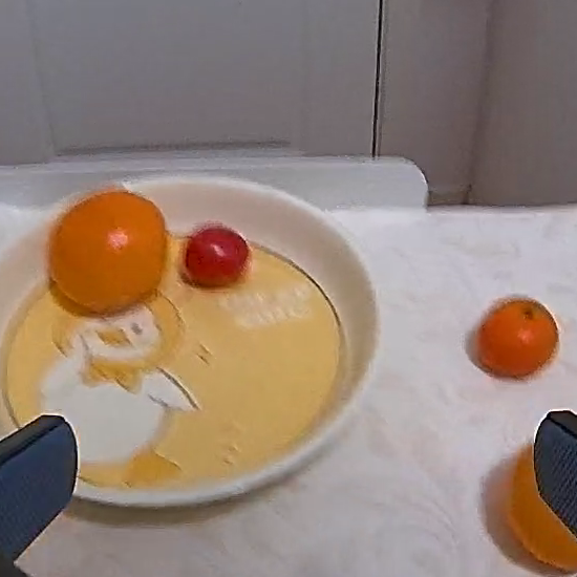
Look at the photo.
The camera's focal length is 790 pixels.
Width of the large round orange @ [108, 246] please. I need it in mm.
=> 58 millimetres.
